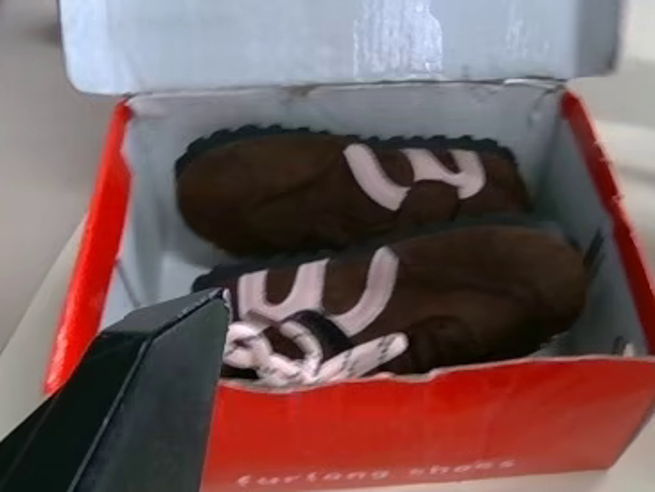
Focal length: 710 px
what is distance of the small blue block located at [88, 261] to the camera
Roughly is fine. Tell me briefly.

This photo doesn't show any small blue block.

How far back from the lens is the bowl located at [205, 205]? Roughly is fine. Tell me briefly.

There isn't a bowl in this view.

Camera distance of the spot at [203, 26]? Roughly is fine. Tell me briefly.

Roughly 11 inches from the viewpoint.

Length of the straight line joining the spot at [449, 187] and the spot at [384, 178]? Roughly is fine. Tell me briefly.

Around 1 inch, point to point.

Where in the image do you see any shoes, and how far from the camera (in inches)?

[377, 261], 11 inches

